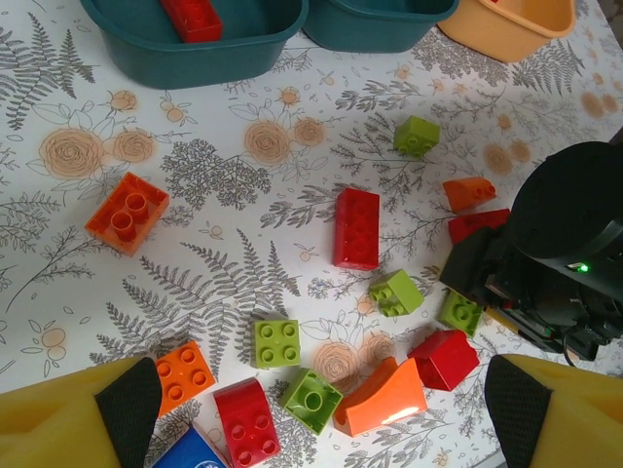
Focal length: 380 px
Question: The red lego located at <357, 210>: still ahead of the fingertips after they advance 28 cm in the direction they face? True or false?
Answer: False

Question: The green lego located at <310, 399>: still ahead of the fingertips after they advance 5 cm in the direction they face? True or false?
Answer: True

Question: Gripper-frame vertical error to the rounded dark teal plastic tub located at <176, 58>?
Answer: 6.7 cm up

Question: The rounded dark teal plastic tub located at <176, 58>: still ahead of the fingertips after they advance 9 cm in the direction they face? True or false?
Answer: True

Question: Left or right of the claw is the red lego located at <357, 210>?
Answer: Right

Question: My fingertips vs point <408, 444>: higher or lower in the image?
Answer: Higher

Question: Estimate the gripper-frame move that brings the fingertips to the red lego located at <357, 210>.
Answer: 3.3 cm right, 4.7 cm down, 22.1 cm forward

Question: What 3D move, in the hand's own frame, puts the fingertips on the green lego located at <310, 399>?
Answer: 0.6 cm left, 14.8 cm down, 12.0 cm forward

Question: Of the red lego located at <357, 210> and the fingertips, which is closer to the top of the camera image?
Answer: The red lego located at <357, 210>

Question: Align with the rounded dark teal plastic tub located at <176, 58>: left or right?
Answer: Left

